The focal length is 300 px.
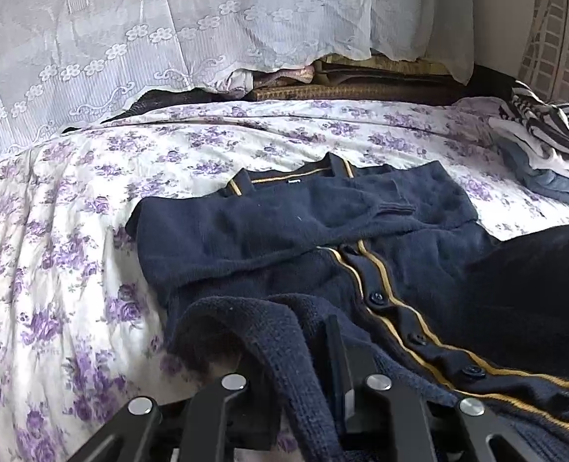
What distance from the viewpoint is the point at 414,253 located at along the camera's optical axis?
0.256 m

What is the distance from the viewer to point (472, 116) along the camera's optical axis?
1.928 ft

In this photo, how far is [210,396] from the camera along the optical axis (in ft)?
0.232

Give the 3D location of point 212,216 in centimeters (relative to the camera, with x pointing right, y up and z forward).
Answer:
(-7.3, 1.5, 30.2)

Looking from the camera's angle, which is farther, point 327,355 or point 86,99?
point 86,99

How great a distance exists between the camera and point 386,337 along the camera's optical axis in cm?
19.0

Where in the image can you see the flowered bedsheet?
(38,272)

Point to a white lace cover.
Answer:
[161,26]

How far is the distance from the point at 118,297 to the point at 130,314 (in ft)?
0.080

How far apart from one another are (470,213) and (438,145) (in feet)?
0.802

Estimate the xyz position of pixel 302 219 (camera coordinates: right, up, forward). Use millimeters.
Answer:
(17, 11, 288)

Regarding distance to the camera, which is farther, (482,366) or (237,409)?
(482,366)

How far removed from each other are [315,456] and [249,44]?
0.742 meters

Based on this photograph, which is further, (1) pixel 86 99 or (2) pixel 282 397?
(1) pixel 86 99

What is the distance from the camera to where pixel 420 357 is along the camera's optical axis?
0.577ft

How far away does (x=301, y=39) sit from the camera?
2.028ft

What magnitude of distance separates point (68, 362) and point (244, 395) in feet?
0.605

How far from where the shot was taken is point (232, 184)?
0.350 meters

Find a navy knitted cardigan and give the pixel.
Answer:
(309, 242)

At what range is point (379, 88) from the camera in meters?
0.743
